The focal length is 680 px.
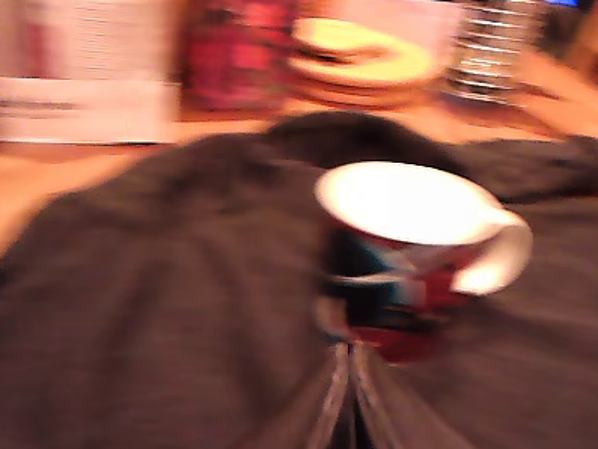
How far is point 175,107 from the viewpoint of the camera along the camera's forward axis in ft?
2.191

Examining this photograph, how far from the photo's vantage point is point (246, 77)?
2.155ft

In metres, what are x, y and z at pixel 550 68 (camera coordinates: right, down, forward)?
(0.332, -0.206, 0.886)

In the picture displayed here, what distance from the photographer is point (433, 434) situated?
9.1 centimetres

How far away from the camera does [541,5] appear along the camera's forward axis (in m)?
0.686

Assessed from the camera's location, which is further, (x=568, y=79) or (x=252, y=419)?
(x=568, y=79)

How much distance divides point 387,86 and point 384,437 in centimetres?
67.2

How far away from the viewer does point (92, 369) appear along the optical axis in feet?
1.020

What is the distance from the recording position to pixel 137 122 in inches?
22.60

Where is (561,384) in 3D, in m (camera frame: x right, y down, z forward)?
(0.129, 0.079, 0.334)

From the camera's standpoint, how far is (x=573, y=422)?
12.34 inches

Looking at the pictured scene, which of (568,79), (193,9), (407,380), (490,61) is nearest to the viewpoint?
(407,380)

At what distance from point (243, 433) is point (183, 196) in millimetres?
198

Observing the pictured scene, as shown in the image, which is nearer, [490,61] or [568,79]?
[490,61]

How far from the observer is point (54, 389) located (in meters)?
0.299

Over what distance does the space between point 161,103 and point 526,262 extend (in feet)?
1.065

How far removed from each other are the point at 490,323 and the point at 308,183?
162mm

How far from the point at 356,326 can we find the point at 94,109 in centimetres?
31.8

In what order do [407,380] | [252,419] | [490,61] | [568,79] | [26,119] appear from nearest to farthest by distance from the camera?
[252,419] < [407,380] < [26,119] < [490,61] < [568,79]

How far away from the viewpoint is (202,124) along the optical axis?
647 mm

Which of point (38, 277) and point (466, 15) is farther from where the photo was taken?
point (466, 15)

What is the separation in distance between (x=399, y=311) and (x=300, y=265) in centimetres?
8.4

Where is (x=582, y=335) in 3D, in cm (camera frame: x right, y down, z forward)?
(15.4, 6.0, 36.6)
